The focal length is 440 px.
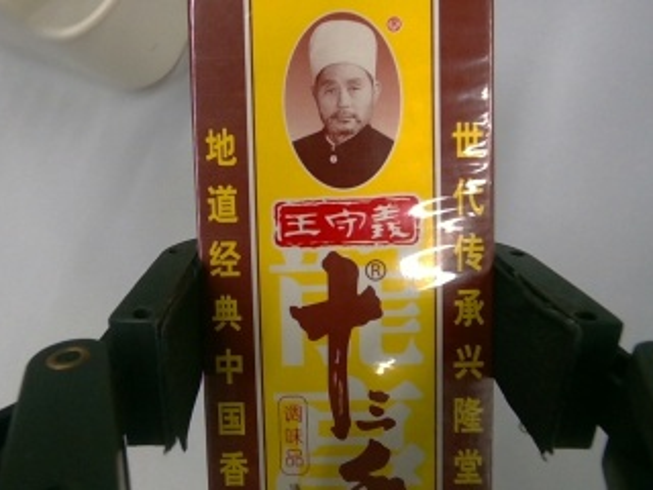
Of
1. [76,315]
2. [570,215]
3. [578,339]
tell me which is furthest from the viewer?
[76,315]

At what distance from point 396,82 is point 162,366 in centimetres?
6.0

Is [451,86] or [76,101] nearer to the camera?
[451,86]

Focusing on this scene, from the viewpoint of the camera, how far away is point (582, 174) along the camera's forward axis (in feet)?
0.477

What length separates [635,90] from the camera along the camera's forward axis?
0.478 ft

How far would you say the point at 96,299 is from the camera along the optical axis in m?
0.176

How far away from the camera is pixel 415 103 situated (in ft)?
0.256

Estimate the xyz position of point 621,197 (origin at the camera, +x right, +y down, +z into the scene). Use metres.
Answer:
(0.090, -0.015, 0.142)

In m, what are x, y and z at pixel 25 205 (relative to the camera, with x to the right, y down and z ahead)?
(-0.137, -0.018, 0.191)

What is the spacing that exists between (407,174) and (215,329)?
4.4cm

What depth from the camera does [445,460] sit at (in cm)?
8.3

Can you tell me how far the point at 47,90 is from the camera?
0.198 meters

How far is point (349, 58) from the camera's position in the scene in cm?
7.7

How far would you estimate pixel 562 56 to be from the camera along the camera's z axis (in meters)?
0.152

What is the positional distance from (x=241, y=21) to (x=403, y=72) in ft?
0.096

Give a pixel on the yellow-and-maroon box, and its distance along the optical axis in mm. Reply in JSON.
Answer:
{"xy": [341, 246], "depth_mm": 79}

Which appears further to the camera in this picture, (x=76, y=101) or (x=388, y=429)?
(x=76, y=101)
